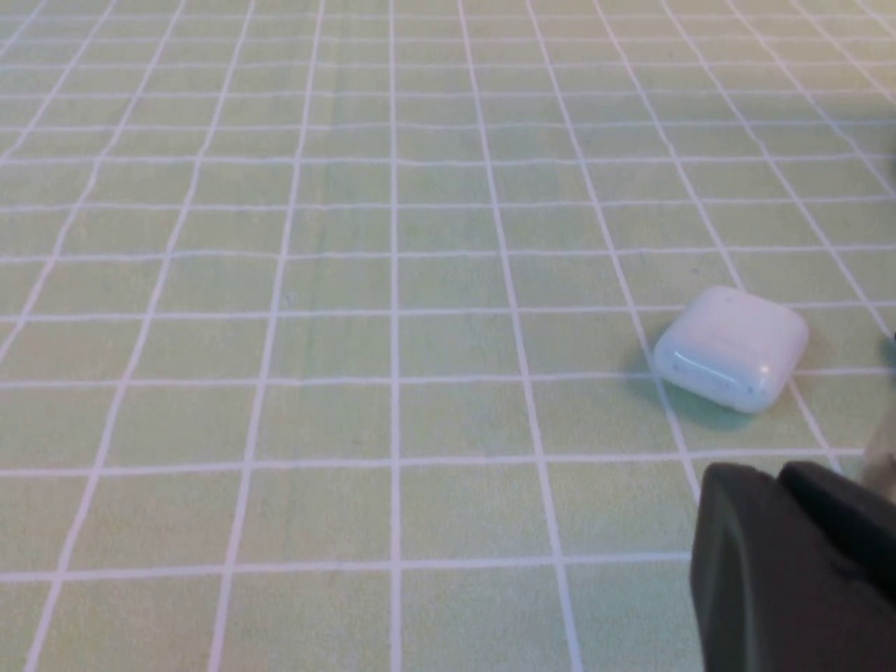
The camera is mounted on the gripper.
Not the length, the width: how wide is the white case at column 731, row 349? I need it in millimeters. 43 mm
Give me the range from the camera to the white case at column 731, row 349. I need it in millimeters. 293 mm
